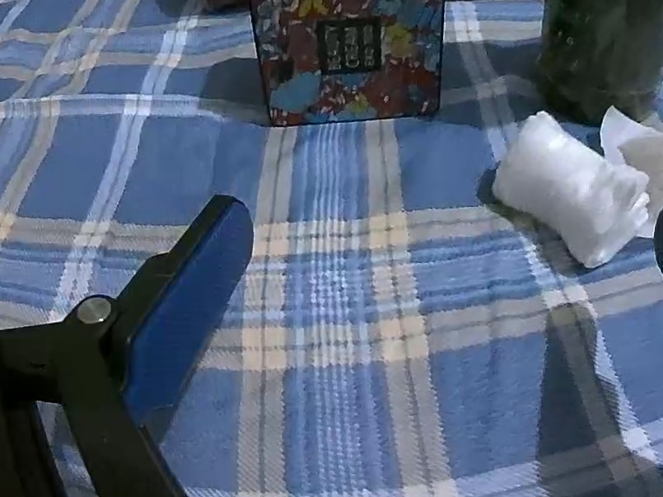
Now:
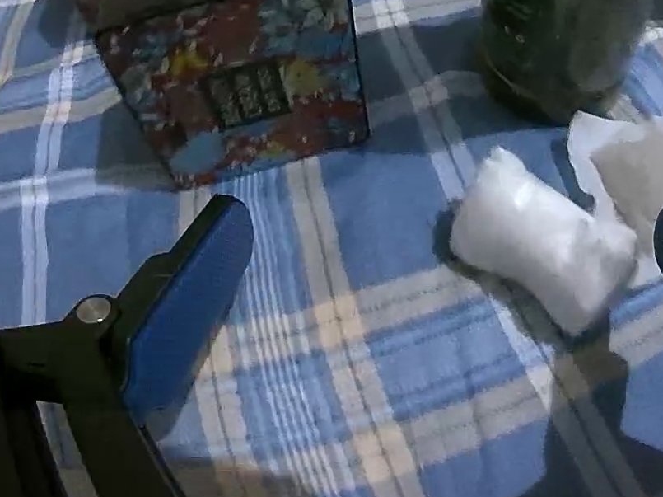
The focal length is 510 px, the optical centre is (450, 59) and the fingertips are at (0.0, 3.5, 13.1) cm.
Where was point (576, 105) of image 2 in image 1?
[610, 105]
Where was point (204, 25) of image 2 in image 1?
out of view
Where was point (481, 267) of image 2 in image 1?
[517, 208]
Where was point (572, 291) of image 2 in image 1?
[589, 218]
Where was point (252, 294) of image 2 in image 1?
[318, 203]
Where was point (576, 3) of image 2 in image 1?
[617, 26]
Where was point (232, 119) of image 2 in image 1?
[334, 66]
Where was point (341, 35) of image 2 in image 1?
[433, 11]
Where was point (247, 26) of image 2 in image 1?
out of view
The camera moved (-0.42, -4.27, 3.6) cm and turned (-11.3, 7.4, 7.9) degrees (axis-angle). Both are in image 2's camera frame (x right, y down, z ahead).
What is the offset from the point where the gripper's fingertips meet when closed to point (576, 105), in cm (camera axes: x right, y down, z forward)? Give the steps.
Same point in image 1: (610, 105)
Lens distortion: small
Corrected for the turn = (610, 105) rotated by (11.3, -7.4, -7.9) degrees = (539, -13)
Shift in y = -13 - 105 = -118 px
Pixels from centre = -13 - 59 = -72 px
Depth = (focal length * move down - pixels from centre * move ahead) / shift = (510 * (-4.27) - (-72) * 3.6) / (-118) = (-2177.7 - (-259.2)) / (-118) = -1918.5 / (-118) = 16.3 cm
Right of the camera = (x - centre x) * depth / focal length = (576 - 450) * 16.3 / 510 = 4.0 cm
Down from the camera = (y - centre y) * depth / focal length = (105 - 59) * 16.3 / 510 = 1.5 cm
Offset = (right, down, depth) - fingertips = (4.0, 1.5, 16.3) - (0.0, 3.5, 13.1) = (4.0, -2.0, 3.2) cm
Is that point where the fingertips would close? no
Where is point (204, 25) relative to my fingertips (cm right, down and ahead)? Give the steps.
Same point in image 1: out of view, so can't triangulate
Depth by eye ~ 11.5 cm
Right of the camera ~ -6.0 cm
Down from the camera ~ -0.8 cm
Offset = (right, down, depth) - fingertips = (-6.0, -0.8, 11.5) - (0.0, 3.5, 13.1) = (-6.0, -4.3, -1.6) cm
Is that point where the fingertips would close? no
